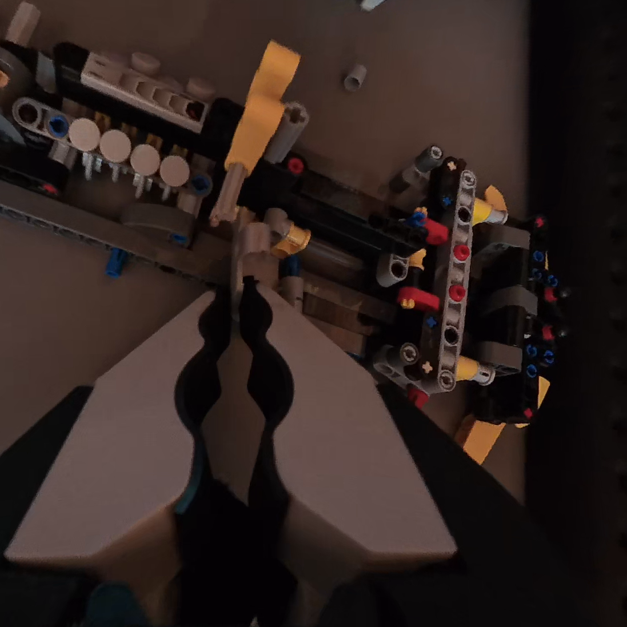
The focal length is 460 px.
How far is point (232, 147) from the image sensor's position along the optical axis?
115mm

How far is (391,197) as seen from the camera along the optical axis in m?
0.21

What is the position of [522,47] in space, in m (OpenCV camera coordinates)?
(0.105, -0.138, 0.279)

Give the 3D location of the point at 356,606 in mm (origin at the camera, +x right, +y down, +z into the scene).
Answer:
(5, 37, 57)

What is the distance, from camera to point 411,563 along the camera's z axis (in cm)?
6.5

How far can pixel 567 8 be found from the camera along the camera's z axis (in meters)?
0.27

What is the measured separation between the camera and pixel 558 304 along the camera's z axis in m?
0.22

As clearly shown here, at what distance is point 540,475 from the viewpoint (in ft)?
0.65

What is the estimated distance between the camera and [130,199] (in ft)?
0.49

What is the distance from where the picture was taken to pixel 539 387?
0.19 m

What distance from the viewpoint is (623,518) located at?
0.19m
